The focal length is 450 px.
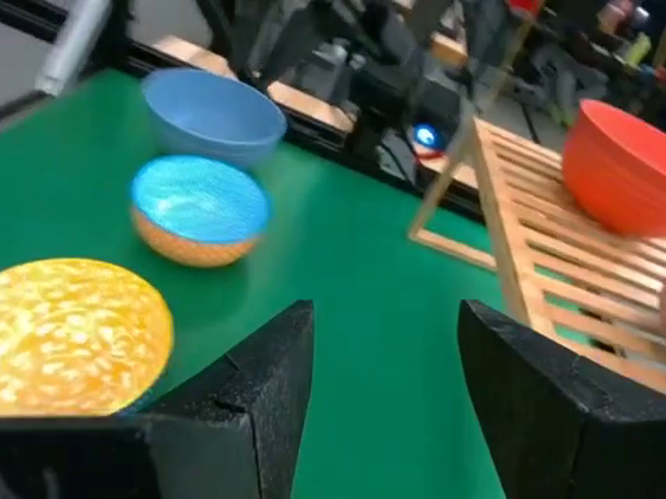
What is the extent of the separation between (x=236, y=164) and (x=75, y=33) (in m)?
0.28

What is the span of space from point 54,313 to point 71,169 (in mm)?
200

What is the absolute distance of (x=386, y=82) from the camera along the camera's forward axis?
57.2 cm

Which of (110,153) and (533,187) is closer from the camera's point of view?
(533,187)

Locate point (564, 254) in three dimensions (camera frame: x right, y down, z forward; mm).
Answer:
(175, 4, 334)

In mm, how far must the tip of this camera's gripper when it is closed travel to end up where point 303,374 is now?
29

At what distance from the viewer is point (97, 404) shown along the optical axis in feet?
0.98

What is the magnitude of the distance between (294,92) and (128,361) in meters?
0.57

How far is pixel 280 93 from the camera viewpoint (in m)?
0.75

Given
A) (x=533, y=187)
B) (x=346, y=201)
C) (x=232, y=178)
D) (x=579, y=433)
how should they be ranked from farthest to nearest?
(x=346, y=201) > (x=232, y=178) > (x=533, y=187) > (x=579, y=433)

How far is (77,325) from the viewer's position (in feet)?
1.08

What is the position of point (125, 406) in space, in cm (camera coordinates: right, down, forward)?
(-11.8, 9.0, 26.4)

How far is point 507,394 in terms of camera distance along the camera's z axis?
0.266ft

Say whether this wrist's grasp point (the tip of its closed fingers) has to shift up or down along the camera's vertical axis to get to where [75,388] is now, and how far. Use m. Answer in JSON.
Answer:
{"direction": "down", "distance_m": 0.073}

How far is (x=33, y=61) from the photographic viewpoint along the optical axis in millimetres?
583

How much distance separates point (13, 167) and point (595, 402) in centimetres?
51.6

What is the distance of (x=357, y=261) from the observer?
512mm

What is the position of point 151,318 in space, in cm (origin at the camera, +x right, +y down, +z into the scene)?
(-12.4, 4.7, 31.6)

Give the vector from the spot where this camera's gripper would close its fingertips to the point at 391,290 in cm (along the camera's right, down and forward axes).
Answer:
(5.0, 2.6, 38.9)

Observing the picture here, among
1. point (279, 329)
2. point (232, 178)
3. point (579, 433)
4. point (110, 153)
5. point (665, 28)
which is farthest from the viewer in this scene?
point (665, 28)

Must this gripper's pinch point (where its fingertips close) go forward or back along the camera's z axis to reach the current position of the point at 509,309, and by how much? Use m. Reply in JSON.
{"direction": "forward", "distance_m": 0.172}

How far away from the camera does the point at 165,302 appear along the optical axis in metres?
0.39

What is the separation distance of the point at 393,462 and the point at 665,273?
0.28 metres

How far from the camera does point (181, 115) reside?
0.54 meters

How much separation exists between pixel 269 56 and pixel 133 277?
0.602 ft

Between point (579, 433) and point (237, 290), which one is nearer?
point (579, 433)

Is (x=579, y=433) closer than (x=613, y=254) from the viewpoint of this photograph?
Yes
